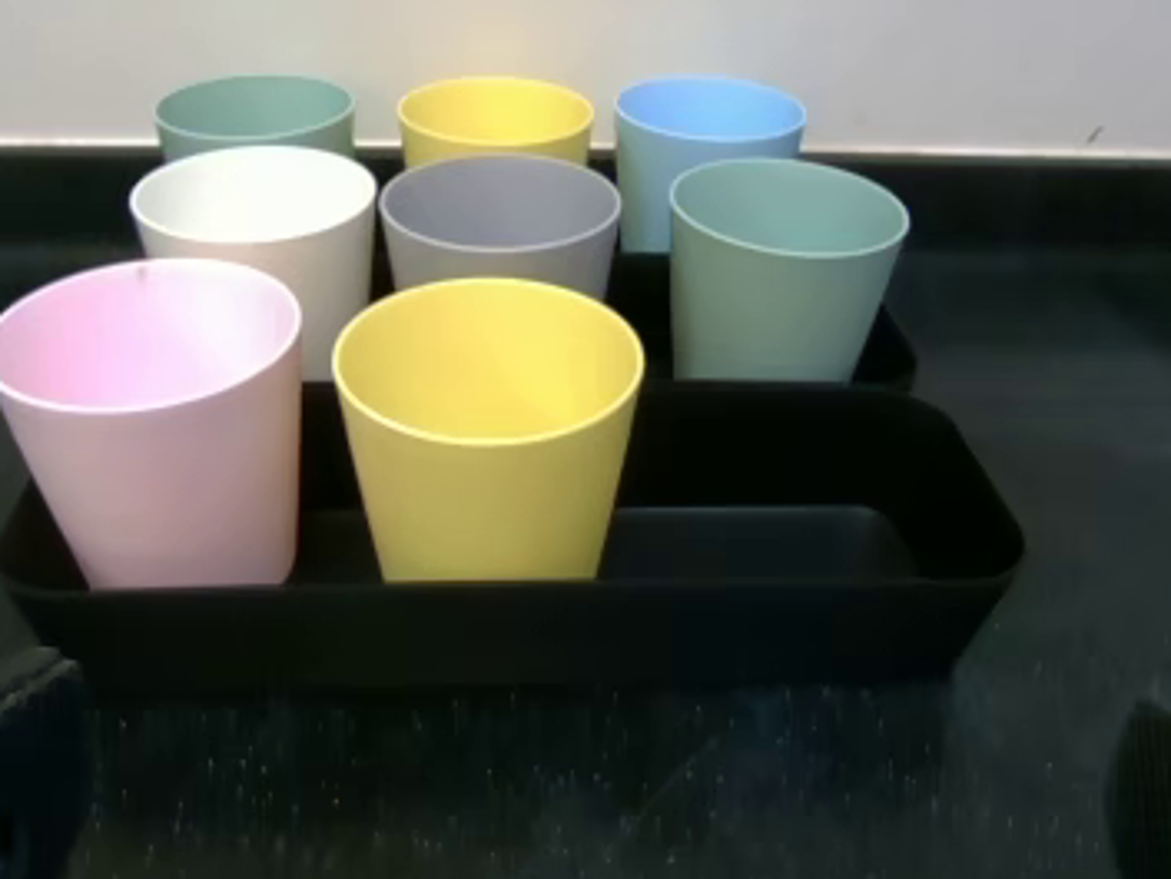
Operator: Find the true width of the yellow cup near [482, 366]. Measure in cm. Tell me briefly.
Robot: From the image, the width of the yellow cup near [482, 366] is estimated at 6.5 centimetres.
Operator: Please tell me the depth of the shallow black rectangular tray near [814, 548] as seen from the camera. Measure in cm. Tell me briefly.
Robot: Measured from the camera, the shallow black rectangular tray near [814, 548] is 33.2 centimetres away.
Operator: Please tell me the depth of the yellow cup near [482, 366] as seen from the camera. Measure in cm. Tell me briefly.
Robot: From the lens, the yellow cup near [482, 366] is about 29.6 centimetres away.
